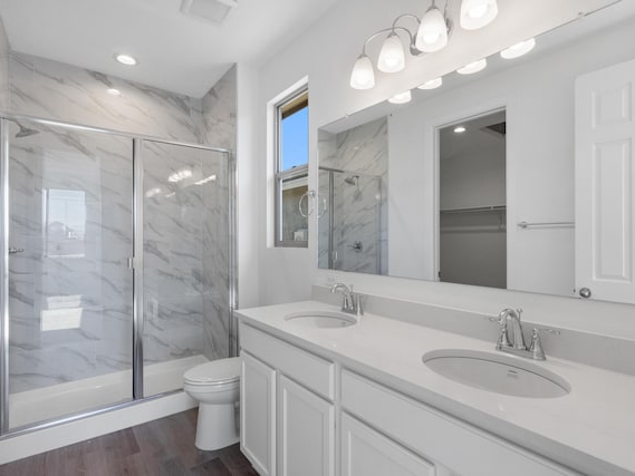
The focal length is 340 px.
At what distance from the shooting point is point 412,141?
164 cm

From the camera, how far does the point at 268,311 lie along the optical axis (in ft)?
5.98

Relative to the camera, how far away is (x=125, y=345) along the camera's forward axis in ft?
9.38

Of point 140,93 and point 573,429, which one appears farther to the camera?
point 140,93

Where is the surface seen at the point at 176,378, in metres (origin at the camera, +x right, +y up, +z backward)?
(-1.14, -1.14, -2.80)

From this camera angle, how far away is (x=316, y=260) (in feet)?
7.27

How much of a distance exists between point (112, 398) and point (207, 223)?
150 centimetres

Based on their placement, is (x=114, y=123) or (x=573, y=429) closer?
(x=573, y=429)

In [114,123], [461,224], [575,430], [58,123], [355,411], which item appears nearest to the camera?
[575,430]

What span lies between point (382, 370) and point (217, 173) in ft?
7.73

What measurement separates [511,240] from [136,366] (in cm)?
250

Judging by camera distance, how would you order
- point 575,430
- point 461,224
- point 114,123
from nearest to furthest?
1. point 575,430
2. point 461,224
3. point 114,123

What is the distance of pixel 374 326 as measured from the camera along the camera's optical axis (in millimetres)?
1513

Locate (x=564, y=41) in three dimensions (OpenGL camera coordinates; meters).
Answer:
(0.81, 0.64, -1.12)

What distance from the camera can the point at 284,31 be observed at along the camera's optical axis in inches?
90.6

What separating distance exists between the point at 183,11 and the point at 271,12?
0.53m

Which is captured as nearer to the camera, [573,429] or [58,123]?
[573,429]

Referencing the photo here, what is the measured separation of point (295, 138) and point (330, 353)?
183 cm

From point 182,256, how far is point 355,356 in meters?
2.35

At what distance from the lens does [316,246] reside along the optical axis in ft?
7.27

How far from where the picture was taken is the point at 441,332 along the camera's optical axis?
1.38m

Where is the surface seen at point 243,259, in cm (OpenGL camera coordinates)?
(-59, -17, -276)

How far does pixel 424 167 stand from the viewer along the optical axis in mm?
1577
